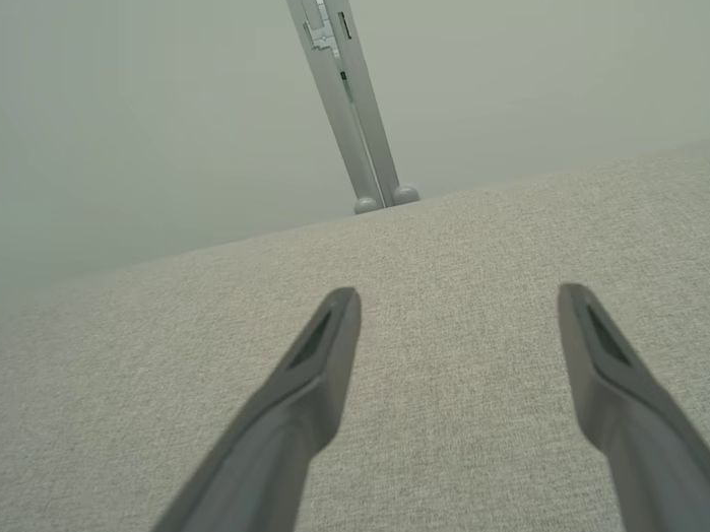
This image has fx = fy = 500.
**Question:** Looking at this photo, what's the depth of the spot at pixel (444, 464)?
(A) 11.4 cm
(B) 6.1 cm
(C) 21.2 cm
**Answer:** C

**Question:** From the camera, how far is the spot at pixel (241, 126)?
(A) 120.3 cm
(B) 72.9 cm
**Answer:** B

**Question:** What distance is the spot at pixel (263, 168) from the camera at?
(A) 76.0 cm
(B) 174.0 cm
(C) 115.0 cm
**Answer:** A

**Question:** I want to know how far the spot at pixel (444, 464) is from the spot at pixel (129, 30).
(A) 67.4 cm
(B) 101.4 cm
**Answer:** A

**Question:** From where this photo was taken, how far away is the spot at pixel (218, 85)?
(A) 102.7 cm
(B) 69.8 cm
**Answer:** B

